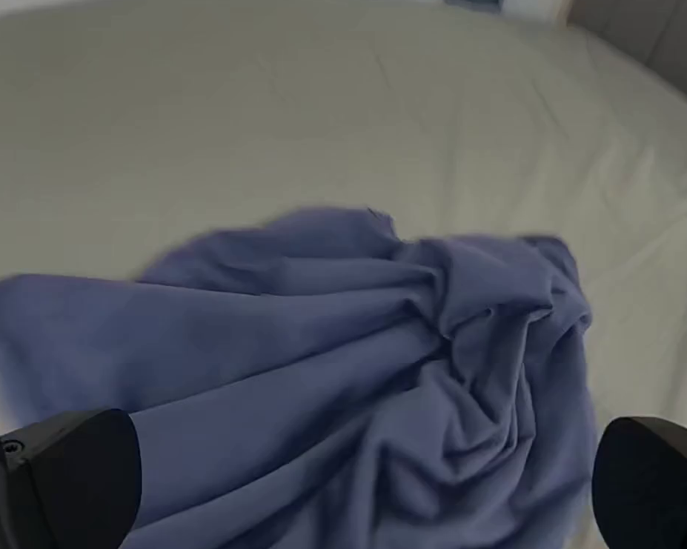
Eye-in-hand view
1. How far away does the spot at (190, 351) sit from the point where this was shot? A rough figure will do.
About 0.23 metres
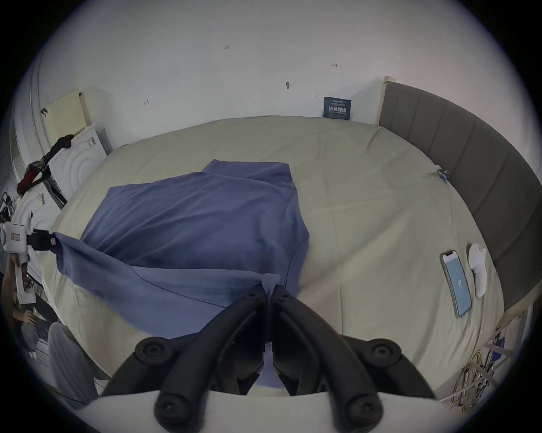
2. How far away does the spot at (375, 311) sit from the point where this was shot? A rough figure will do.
About 0.17 metres
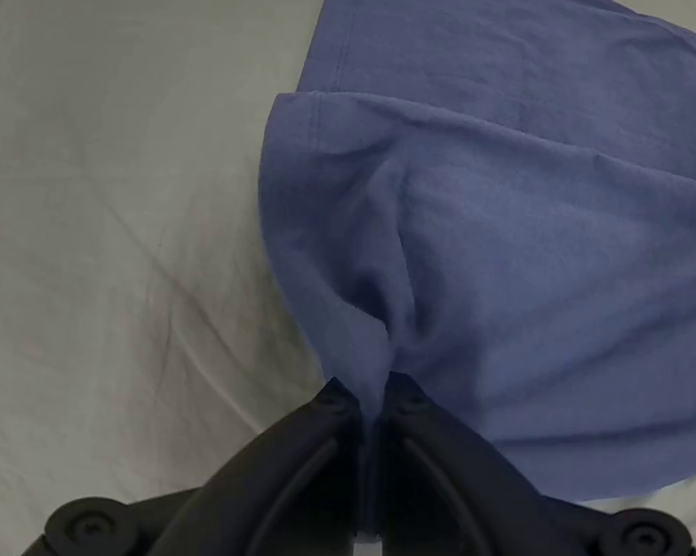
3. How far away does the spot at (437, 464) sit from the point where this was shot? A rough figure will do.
About 0.07 metres
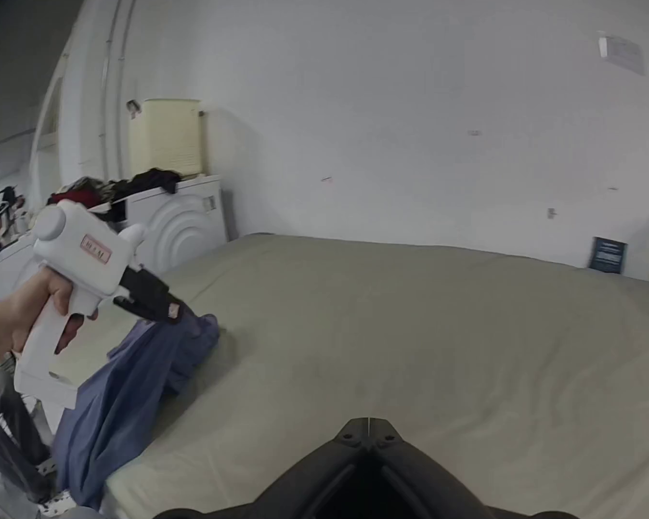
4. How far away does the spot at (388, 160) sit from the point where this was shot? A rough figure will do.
About 1.09 metres
